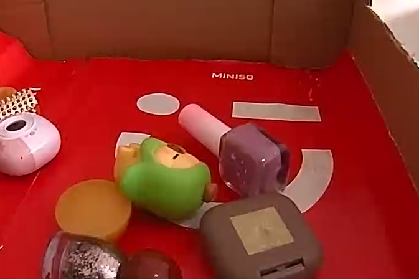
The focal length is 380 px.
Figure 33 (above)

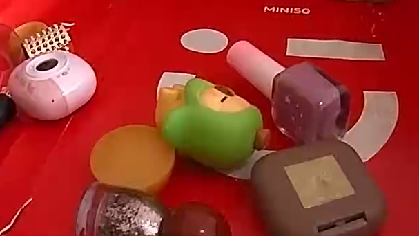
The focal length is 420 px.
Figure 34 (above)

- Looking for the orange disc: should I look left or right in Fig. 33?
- left
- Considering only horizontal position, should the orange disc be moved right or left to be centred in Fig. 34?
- right
